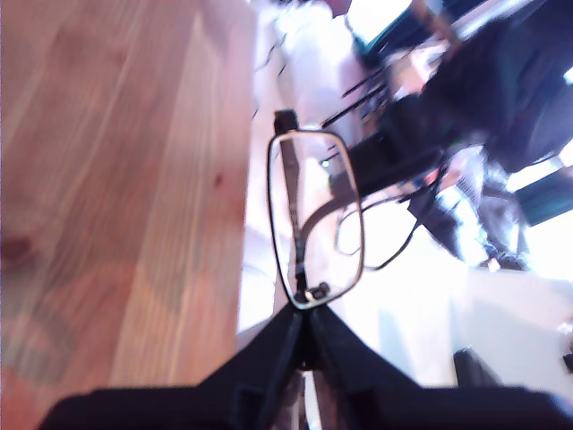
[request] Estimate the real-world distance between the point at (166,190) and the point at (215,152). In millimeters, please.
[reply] 73 millimeters
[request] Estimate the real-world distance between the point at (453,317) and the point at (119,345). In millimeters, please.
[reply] 519 millimeters
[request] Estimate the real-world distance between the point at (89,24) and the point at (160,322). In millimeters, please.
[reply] 225 millimeters
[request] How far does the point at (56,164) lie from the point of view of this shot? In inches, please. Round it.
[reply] 9 inches
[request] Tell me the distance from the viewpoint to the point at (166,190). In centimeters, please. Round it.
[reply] 29 centimeters
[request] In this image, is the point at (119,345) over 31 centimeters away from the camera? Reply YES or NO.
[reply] NO
